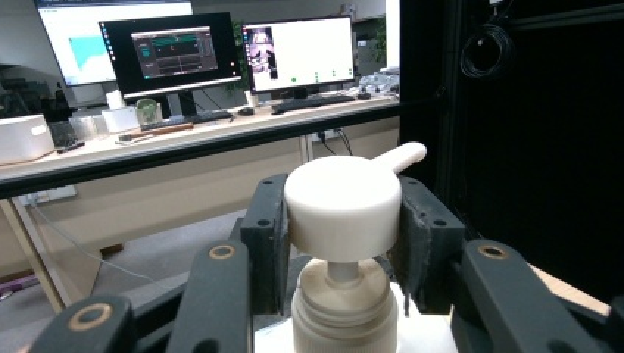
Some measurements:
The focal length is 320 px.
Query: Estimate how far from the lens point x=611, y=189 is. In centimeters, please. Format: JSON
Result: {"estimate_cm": 94.8}
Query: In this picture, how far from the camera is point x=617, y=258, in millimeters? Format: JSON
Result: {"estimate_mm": 982}
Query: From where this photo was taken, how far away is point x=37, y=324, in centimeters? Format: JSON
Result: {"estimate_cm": 144.1}
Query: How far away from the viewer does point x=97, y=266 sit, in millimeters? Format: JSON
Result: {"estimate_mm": 1736}
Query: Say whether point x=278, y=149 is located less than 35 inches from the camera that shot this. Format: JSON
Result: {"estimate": false}
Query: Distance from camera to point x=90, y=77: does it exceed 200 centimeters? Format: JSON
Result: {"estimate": true}
